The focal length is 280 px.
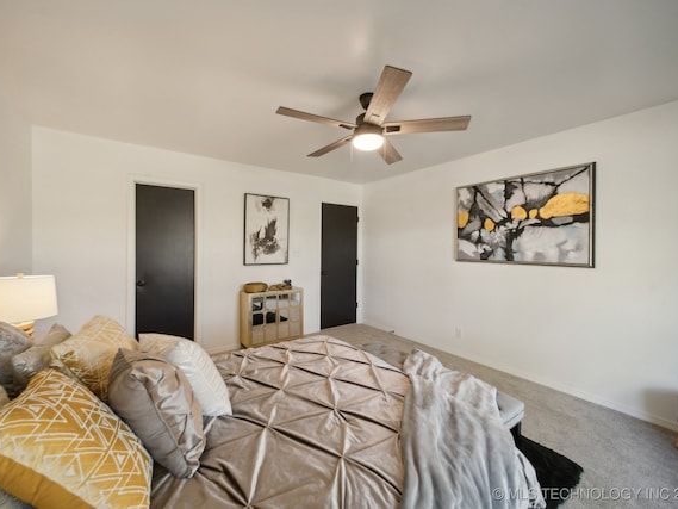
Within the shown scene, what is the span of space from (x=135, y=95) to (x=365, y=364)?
8.42ft

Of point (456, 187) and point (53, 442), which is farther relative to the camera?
point (456, 187)

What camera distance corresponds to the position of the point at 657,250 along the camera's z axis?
2352 millimetres

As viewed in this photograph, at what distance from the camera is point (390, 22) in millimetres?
1434

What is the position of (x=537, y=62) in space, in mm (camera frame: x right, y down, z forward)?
(1193, -1157, 1765)

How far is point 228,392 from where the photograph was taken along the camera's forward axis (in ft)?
4.62

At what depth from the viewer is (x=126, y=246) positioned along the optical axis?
3.00m

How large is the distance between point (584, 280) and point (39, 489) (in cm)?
358

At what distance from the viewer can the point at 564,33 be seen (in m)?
1.54

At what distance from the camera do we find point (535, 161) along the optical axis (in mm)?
2943

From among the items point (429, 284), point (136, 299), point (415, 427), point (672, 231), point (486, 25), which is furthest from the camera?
point (429, 284)

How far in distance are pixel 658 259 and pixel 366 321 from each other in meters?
3.49

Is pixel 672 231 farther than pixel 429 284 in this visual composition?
No

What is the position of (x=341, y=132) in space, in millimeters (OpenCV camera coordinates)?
(12, -1186, 2771)

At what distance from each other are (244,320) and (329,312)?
1480 mm

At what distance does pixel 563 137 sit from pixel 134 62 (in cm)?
353

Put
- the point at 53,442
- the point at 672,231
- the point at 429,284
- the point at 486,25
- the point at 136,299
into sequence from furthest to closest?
1. the point at 429,284
2. the point at 136,299
3. the point at 672,231
4. the point at 486,25
5. the point at 53,442

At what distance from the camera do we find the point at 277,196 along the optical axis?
4027 millimetres

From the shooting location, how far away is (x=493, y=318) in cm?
330

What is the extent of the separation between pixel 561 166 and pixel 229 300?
12.9 feet

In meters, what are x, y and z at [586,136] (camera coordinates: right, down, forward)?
(2.21, -1.05, 2.64)

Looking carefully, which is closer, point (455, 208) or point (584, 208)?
point (584, 208)

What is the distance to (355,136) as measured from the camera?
6.66 ft
